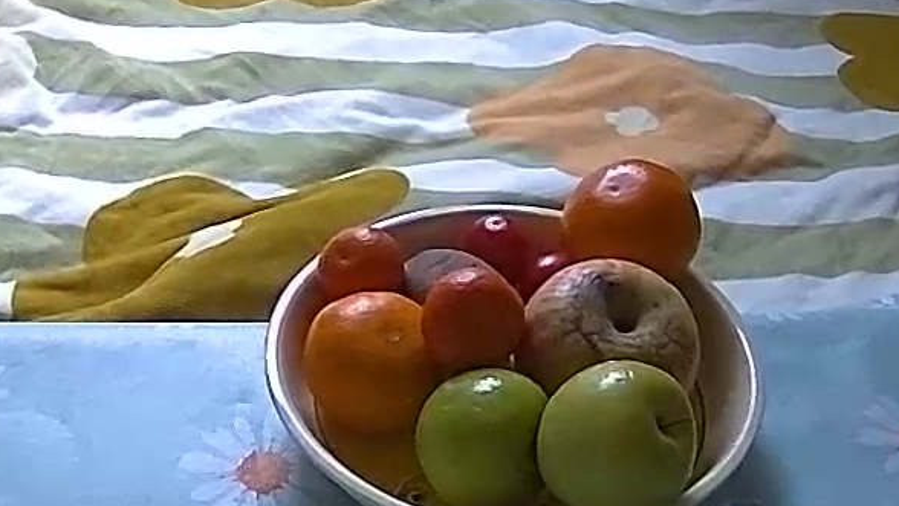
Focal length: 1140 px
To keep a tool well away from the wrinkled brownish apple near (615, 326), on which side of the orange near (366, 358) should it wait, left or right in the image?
left
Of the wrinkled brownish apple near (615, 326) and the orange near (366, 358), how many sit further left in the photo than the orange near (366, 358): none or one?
none
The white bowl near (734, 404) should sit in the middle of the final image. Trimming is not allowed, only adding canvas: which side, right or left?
right
